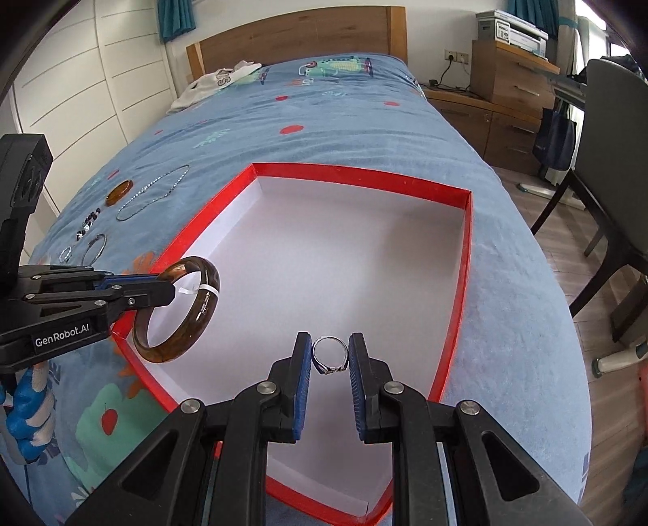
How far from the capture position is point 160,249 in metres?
0.216

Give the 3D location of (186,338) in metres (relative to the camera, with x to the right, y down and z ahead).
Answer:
(-0.074, 0.032, 0.110)

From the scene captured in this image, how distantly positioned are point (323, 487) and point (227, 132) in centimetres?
60.7

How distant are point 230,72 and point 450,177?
1.500 m

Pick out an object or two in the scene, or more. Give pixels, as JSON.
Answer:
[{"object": "small silver ring", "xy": [331, 356]}, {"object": "bangle", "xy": [199, 324]}]

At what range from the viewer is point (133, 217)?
0.904ft

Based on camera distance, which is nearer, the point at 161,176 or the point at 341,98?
the point at 161,176

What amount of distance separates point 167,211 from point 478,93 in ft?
5.843

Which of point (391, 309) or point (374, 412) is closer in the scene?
point (374, 412)

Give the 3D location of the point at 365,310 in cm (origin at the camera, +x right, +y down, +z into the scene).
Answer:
(2.2, 2.2, 15.4)

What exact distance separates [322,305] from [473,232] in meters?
0.147

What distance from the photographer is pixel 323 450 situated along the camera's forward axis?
0.343ft

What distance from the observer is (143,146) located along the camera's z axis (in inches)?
22.66

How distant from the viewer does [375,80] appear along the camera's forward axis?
81.8 centimetres

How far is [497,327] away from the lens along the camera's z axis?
137mm

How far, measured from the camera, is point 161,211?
0.269 metres

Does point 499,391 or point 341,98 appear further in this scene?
point 341,98

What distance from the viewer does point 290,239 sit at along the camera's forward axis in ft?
0.640
